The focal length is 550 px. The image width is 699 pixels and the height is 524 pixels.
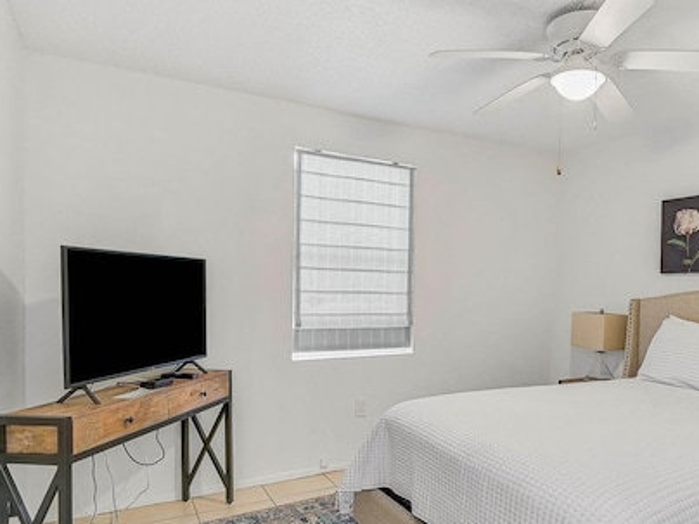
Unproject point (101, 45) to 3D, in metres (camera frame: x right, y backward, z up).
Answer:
(-1.24, -3.08, 1.10)

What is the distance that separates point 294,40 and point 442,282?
218 cm

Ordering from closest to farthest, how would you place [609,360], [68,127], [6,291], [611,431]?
[611,431], [6,291], [68,127], [609,360]

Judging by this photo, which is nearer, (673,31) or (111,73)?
(673,31)

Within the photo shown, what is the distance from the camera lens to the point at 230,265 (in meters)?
3.64

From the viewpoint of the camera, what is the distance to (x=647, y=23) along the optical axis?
2272 mm

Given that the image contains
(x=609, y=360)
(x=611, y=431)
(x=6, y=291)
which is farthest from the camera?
(x=609, y=360)

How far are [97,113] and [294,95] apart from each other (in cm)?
112

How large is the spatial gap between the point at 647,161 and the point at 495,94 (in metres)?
1.50

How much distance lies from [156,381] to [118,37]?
174cm

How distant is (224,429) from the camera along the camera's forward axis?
3.55 m

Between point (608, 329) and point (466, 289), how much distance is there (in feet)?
3.77

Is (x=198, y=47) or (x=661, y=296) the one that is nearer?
(x=198, y=47)

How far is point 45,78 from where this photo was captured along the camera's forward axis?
3237mm

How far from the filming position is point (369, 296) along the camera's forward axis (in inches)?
161

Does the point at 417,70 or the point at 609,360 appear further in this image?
the point at 609,360

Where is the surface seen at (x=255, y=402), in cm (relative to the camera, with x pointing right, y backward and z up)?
(-59, -366, -92)

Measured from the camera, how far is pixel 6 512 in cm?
231

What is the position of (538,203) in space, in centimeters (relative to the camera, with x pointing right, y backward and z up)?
(170, -471, 53)

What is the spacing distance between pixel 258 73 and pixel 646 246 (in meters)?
2.99

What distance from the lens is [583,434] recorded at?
2022 mm

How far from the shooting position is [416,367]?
420 centimetres

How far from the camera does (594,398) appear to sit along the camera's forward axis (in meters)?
2.72
